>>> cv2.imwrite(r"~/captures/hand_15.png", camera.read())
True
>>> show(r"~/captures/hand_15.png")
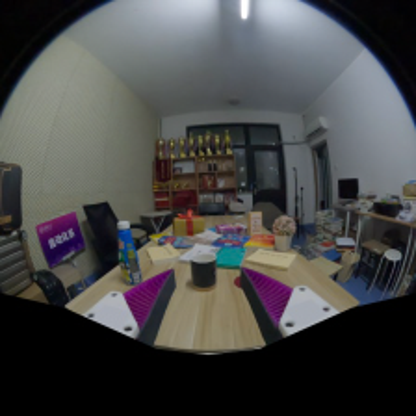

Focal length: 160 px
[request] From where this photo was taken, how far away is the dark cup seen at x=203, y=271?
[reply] 0.45 meters.
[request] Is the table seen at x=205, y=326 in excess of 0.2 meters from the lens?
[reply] Yes.
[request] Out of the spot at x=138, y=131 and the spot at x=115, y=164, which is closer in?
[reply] The spot at x=115, y=164.
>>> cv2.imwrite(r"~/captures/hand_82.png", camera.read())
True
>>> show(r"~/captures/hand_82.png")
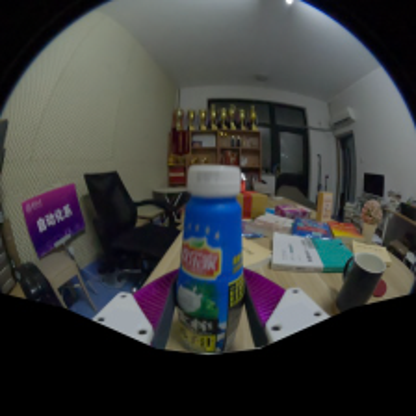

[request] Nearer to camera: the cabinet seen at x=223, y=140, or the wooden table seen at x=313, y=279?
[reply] The wooden table.
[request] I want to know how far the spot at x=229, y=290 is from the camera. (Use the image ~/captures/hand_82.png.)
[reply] 0.10 meters.
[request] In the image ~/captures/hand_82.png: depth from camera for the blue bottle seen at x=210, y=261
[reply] 0.09 meters.
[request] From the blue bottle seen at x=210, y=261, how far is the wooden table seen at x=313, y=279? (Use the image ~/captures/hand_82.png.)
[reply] 0.32 meters.
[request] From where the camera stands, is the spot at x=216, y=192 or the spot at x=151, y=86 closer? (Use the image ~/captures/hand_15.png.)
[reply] The spot at x=151, y=86.
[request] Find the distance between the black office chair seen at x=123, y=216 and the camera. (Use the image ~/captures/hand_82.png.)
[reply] 1.26 meters.
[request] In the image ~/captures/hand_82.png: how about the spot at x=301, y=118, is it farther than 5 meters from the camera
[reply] No.
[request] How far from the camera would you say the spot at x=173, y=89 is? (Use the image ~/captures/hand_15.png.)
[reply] 2.50 meters.
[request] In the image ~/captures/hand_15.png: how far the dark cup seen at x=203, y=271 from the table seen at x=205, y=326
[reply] 0.17 meters.
